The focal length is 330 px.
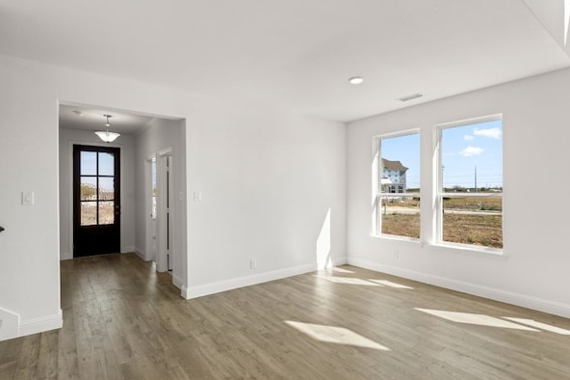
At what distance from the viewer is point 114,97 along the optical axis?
3.57 metres

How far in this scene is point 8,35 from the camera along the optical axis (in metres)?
2.60

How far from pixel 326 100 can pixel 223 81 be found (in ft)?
4.95

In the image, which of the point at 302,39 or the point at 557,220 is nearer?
the point at 302,39

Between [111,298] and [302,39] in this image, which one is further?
[111,298]

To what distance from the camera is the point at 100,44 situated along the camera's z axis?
2.80 m

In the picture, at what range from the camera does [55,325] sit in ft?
10.3

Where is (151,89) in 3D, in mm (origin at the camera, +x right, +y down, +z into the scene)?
(-1582, -1190, 3839)

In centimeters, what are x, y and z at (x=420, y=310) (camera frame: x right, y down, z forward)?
(152, 135, 367)

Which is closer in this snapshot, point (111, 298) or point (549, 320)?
point (549, 320)

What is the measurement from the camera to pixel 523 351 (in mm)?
2730

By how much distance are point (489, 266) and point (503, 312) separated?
62 centimetres

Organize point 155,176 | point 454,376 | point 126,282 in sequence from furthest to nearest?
point 155,176 > point 126,282 > point 454,376

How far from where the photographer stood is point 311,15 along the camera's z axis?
2.39 meters

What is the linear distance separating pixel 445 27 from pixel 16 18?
3.21m

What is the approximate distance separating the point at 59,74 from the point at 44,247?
5.67 feet

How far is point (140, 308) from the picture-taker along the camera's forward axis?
12.2ft

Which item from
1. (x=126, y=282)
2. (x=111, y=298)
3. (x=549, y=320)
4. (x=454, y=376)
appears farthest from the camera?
(x=126, y=282)

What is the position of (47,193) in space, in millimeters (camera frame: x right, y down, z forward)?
(-2345, 34, 3163)

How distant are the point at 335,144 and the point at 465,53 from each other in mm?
2918

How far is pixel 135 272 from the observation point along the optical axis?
17.6 feet

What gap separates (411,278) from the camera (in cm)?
490

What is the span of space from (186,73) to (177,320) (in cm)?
263
